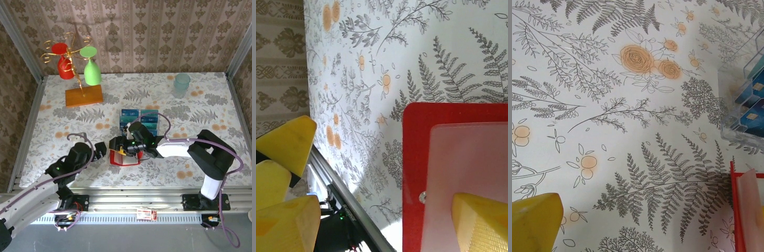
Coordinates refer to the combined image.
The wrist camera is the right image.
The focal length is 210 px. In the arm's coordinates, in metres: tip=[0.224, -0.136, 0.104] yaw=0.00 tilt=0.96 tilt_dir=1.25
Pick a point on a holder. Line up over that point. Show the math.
Holder: pixel (736, 210)
Where the gripper would land: (618, 210)
Gap right in the image ≈ 0.100 m
Gap up in the image ≈ 0.000 m
Image right, in the arm's axes = (cos(yaw), sin(yaw)) = (cos(0.00), sin(0.00)) = (1.000, 0.000)
Image up, in the arm's axes = (-sin(yaw), cos(yaw)) = (0.000, 1.000)
Move = gap right × image right + gap up × image up = 0.100 × (1.000, 0.000) + 0.000 × (0.000, 1.000) = (0.100, 0.000) m
New position = tip + move = (0.224, -0.136) + (0.100, 0.000) = (0.324, -0.136) m
Distance to move = √(0.100² + 0.000²) = 0.100 m
Lined up before the move (within 0.02 m)? 0.100 ≥ 0.02, so no
